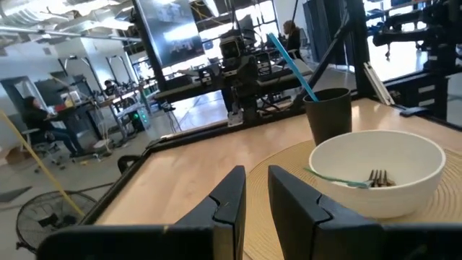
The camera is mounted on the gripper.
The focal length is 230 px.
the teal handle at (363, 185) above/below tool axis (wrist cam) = Down by 0.09 m
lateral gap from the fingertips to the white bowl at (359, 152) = Right by 0.19 m
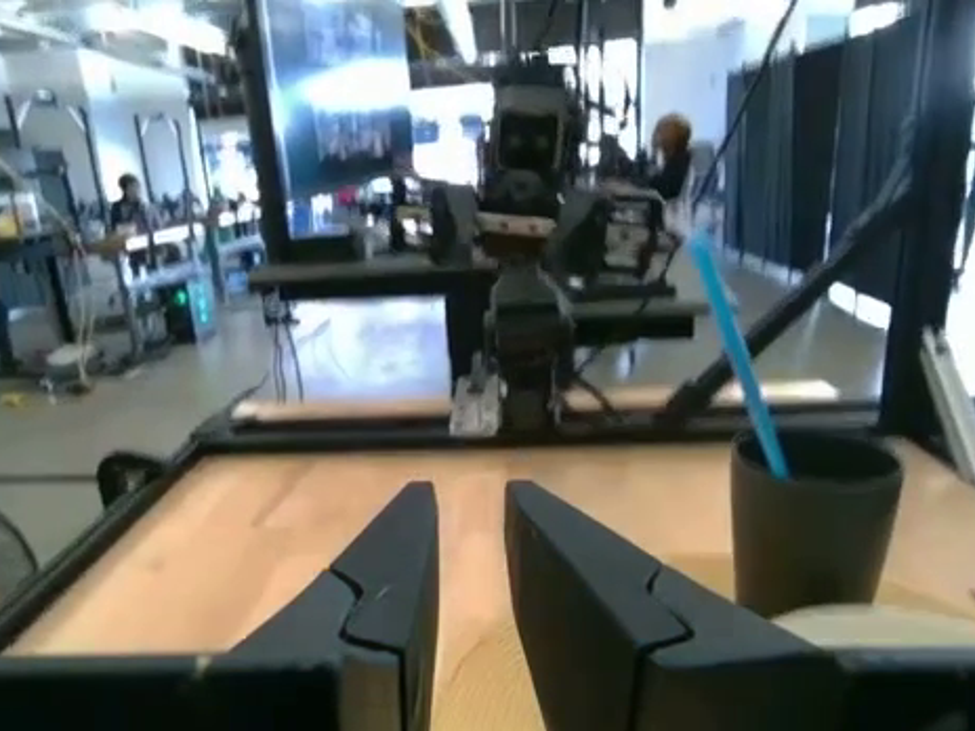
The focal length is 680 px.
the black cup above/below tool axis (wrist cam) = Down by 0.11 m
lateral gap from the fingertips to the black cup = Right by 0.18 m
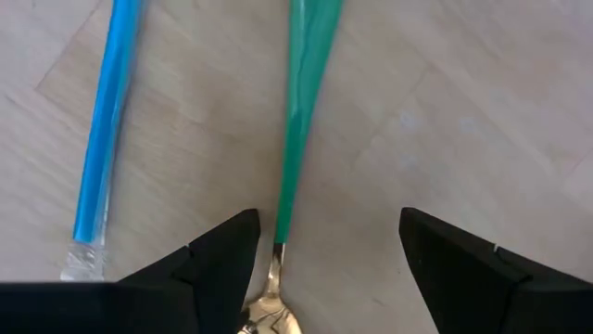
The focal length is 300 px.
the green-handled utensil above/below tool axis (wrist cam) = Down by 0.04 m
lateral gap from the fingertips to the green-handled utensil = Left by 0.02 m
